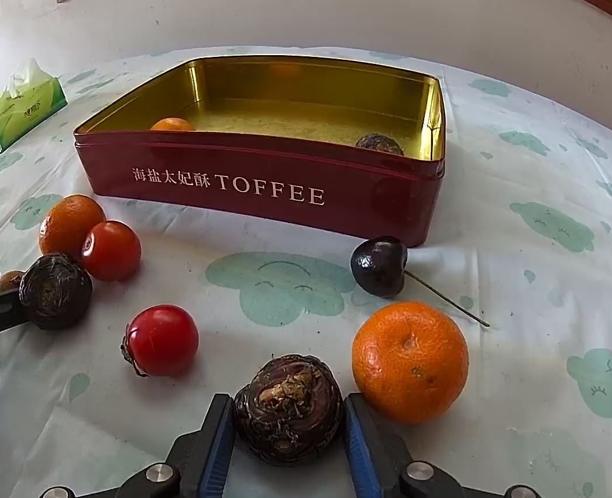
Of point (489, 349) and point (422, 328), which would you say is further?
point (489, 349)

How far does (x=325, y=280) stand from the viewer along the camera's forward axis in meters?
0.17

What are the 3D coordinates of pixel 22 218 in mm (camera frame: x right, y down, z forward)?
(-224, -36, 220)

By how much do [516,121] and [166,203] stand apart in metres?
0.38

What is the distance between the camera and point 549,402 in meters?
0.12

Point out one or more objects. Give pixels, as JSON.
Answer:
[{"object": "water chestnut", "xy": [288, 409]}]

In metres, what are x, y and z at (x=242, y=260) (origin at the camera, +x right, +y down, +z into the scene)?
(-0.032, 0.006, 0.177)

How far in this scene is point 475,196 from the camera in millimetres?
225

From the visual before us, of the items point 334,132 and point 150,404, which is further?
point 334,132

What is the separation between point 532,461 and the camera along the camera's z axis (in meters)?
0.10

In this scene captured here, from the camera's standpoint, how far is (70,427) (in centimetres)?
10.9

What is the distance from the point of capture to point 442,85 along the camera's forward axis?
0.41 m

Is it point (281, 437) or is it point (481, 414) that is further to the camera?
point (481, 414)

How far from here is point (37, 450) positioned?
9.9cm

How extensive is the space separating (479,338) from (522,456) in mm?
56

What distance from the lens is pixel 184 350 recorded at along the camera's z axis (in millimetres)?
123

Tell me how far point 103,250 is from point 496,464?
196 mm

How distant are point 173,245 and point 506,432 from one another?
0.18 meters
